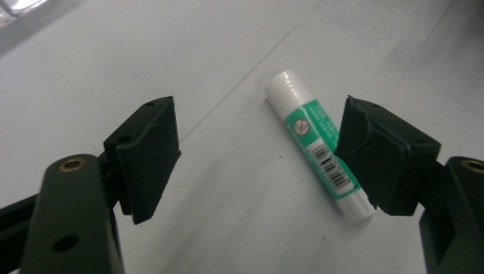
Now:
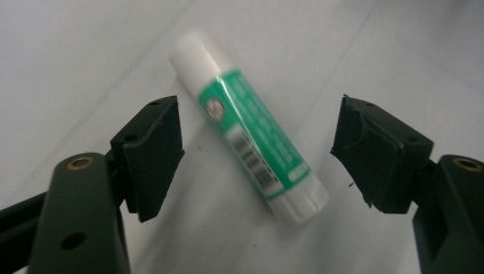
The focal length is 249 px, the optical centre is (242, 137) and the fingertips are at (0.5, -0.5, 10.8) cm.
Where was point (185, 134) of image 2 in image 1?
[268, 145]
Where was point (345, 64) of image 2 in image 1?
[391, 102]
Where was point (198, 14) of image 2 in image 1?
[279, 58]
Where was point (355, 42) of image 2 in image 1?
[399, 87]
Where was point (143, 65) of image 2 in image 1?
[239, 94]
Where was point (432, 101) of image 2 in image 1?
[465, 136]
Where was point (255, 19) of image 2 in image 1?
[321, 64]
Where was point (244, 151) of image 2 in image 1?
[324, 159]
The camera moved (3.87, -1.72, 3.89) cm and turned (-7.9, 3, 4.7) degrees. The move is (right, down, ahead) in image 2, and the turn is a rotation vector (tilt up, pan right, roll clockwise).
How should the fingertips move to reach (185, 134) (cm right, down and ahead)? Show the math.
Same point in image 1: (268, 145)
Lens distortion: small
Without the rotation = (268, 145) rotated by (7.9, -3, -4.7) degrees = (254, 109)
Shift in x = 254 - 185 = 69 px
Pixels from centre = 254 - 242 = 12 px
Depth = (focal length * move right - pixels from centre * move ahead) / shift = (249 * 3.87 - 12 * 3.89) / 69 = (963.63 - 46.68) / 69 = 916.95 / 69 = 13.3 cm
Right of the camera = (x - centre x) * depth / focal length = (185 - 242) * 13.3 / 249 = -3.0 cm
Down from the camera = (y - centre y) * depth / focal length = (134 - 137) * 13.3 / 249 = -0.2 cm
From the fingertips = (right, down, depth) - fingertips = (-3.0, -0.2, 13.3) - (0.5, -0.5, 10.8) = (-3.5, 0.3, 2.5) cm
Is that point where the fingertips would close? no
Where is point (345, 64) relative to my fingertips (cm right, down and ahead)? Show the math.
Same point in image 1: (391, 102)
Lens distortion: small
Without the rotation = (391, 102) rotated by (7.9, -3, -4.7) degrees = (374, 56)
Shift in x = 374 - 345 = 29 px
Pixels from centre = 374 - 242 = 132 px
Depth = (focal length * move right - pixels from centre * move ahead) / shift = (249 * 3.87 - 132 * 3.89) / 29 = (963.63 - 513.48) / 29 = 450.15 / 29 = 15.5 cm
Right of the camera = (x - centre x) * depth / focal length = (345 - 242) * 15.5 / 249 = 6.4 cm
Down from the camera = (y - centre y) * depth / focal length = (64 - 137) * 15.5 / 249 = -4.5 cm
From the fingertips = (right, down, depth) - fingertips = (6.4, -4.5, 15.5) - (0.5, -0.5, 10.8) = (5.9, -4.0, 4.7) cm
Is that point where the fingertips would close? no
